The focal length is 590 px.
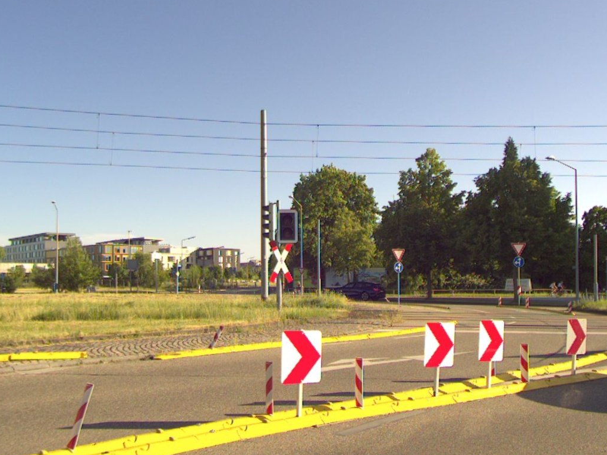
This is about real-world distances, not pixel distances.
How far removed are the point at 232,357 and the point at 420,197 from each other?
46.1 meters

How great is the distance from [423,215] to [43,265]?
49836 mm

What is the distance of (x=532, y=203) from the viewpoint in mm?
46072

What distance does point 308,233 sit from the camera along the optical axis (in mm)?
73503

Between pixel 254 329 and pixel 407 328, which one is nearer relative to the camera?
pixel 254 329

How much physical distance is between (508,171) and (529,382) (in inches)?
1626

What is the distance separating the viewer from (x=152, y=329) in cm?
1212

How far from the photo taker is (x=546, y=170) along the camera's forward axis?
48229 millimetres

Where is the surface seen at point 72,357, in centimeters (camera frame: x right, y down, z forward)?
(-364, 197, 895)

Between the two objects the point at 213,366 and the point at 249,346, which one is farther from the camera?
the point at 249,346

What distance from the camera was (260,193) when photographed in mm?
26637

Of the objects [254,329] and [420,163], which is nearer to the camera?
[254,329]

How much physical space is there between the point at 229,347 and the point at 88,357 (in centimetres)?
267

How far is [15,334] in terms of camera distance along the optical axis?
1047 cm

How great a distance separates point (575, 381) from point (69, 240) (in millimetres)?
74492

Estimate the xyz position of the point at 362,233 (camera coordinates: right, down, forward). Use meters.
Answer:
(6.00, 0.60, 60.50)

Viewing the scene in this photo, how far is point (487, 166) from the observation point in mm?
49349

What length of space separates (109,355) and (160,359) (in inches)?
32.7

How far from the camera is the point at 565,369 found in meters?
9.18

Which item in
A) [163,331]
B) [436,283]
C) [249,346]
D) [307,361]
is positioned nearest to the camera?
[307,361]

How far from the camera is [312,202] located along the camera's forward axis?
245 feet

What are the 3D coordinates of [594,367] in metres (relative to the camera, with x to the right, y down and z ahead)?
(4.40, 2.06, 8.99)

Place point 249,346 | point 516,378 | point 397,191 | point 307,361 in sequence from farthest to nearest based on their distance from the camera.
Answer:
1. point 397,191
2. point 249,346
3. point 516,378
4. point 307,361
